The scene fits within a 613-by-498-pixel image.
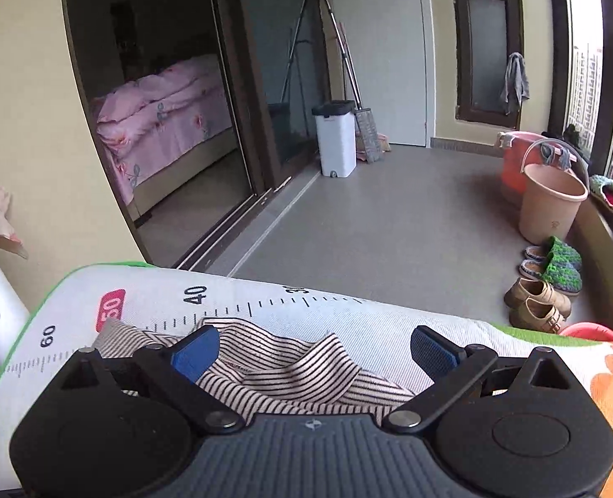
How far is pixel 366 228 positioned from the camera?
1.232 metres

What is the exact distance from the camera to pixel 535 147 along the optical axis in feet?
3.130

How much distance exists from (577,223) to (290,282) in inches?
47.04

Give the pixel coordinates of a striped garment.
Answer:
[293,367]

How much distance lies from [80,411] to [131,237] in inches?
30.55

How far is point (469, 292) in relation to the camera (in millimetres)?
895

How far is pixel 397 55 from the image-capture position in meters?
1.577

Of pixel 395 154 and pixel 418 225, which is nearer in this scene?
pixel 418 225

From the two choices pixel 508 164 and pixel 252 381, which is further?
pixel 508 164

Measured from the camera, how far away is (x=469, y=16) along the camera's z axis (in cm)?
124.7

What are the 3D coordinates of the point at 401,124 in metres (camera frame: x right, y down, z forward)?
(0.624, -0.825, 1.857)

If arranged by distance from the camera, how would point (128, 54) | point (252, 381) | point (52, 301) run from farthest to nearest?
point (128, 54)
point (52, 301)
point (252, 381)

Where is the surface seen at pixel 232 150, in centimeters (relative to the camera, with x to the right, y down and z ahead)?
(-52.2, -69.6, 205.4)

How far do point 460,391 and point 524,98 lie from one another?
2.056 m

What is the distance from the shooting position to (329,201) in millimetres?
1434

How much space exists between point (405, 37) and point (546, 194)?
1289mm

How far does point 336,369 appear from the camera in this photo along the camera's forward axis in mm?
173

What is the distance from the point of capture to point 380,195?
56.08 inches

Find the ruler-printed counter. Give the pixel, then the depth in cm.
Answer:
[351,313], 24.7 cm
